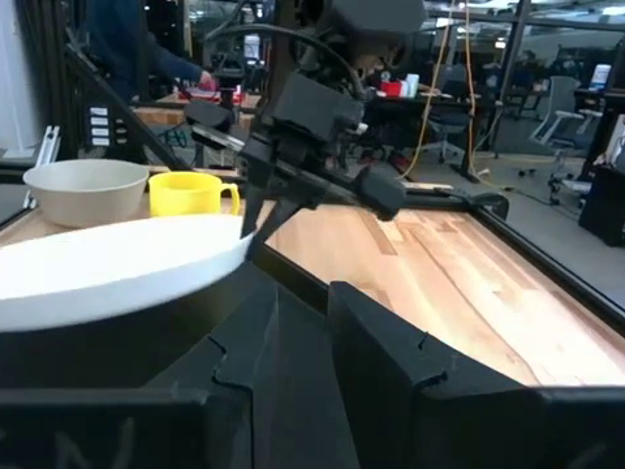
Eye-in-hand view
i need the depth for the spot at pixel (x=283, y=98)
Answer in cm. It's 29.1 centimeters away.
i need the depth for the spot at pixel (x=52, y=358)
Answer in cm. It's 32.3 centimeters away.
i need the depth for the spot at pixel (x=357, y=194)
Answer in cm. It's 33.7 centimeters away.
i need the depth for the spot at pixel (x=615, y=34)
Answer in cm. It's 445.6 centimeters away.
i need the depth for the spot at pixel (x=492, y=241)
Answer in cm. It's 67.3 centimeters away.
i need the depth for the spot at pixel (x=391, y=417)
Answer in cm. It's 6.8 centimeters away.
